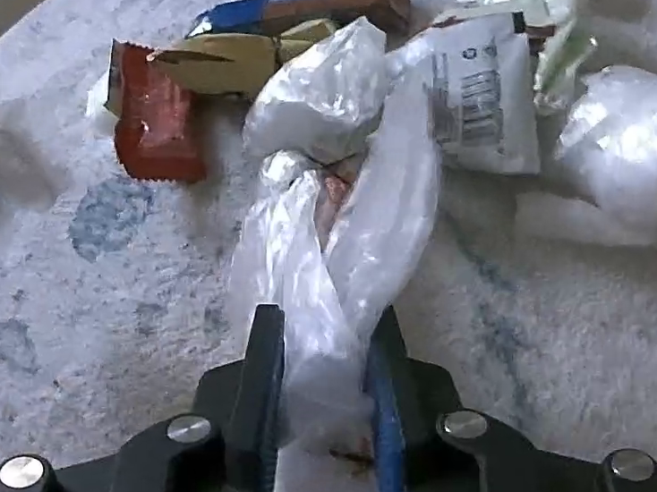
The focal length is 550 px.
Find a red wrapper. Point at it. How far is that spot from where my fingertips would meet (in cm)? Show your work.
Where the fingertips would meet: at (319, 329), depth ≈ 12.9 cm
Red wrapper: at (156, 146), depth ≈ 19.5 cm
Ahead = object depth − fingertip depth = 19.5 − 12.9 = 6.6 cm
Right of the fingertips ≈ -5.8 cm
Down from the fingertips ≈ -4.8 cm
Total distance = √(ahead² + right² + down²) = √(6.6² + (-5.8)² + (-4.8)²) = 10.0 cm
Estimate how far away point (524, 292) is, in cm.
14.2
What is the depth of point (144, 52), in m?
0.213
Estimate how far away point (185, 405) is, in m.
0.149
